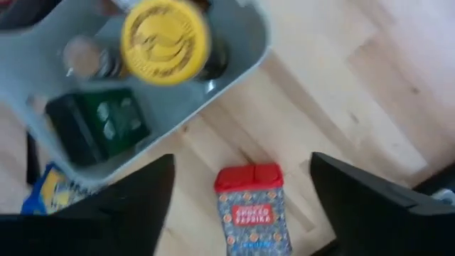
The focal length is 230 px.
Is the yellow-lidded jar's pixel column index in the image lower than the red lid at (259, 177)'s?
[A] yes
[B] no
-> A
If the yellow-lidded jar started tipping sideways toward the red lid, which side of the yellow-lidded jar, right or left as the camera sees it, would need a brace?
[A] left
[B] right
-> B
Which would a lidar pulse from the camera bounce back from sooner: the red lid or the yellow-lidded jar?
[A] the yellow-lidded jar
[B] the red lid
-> A
